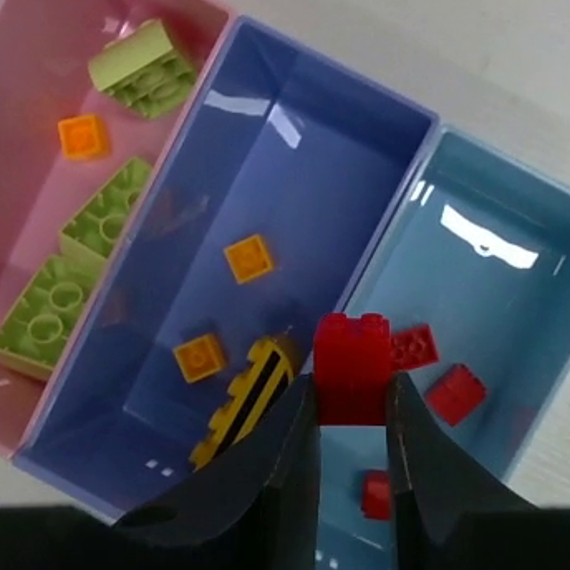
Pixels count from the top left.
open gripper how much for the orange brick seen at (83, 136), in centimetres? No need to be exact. My estimate is 2 cm.
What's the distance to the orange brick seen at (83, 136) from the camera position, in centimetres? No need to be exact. It's 27 cm away.
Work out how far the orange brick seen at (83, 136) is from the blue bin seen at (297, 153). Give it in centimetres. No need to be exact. It comes to 9 cm.
